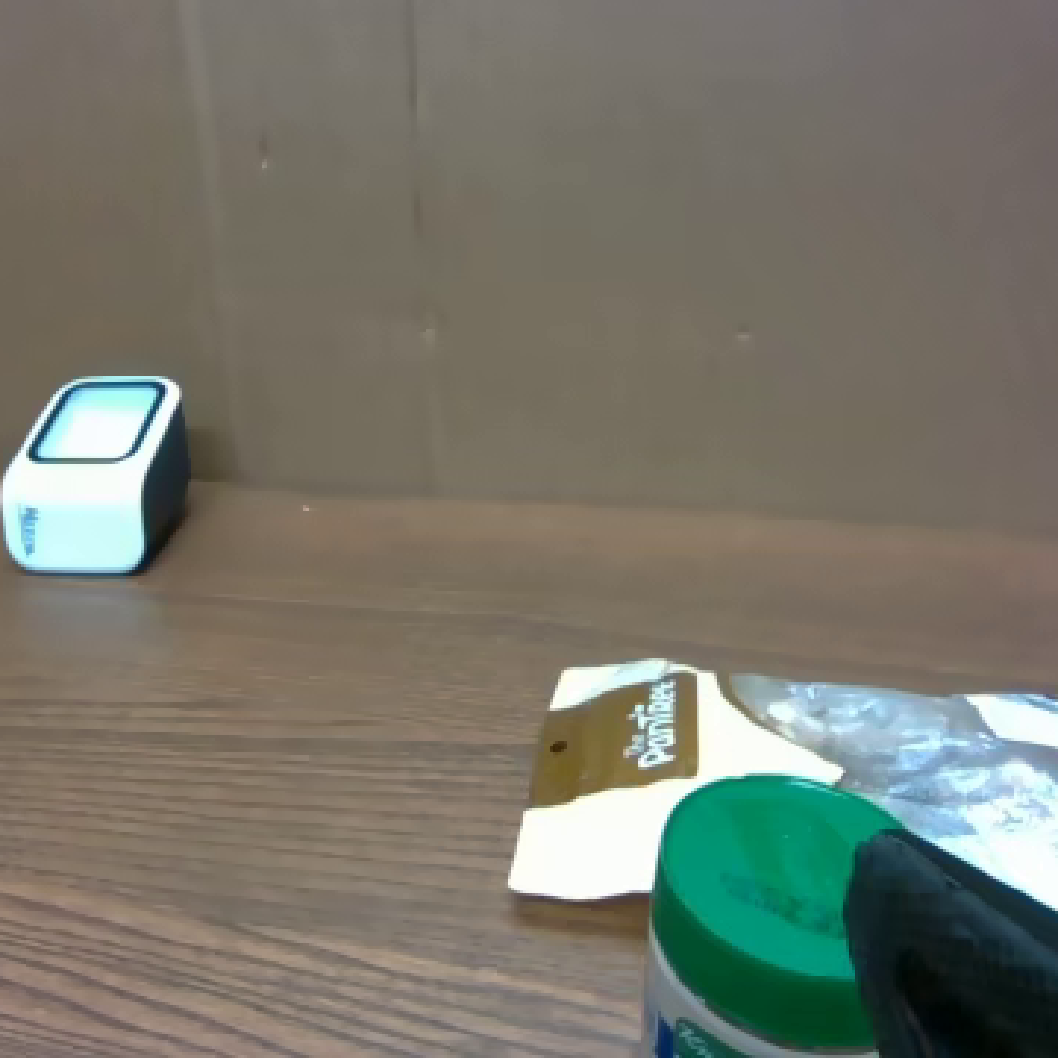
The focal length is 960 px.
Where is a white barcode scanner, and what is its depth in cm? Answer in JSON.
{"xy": [92, 495], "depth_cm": 55.0}
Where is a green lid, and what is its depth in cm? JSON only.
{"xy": [765, 833], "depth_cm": 23.6}
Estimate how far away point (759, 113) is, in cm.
50.7
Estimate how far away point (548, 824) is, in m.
0.34
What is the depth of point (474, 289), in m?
0.59
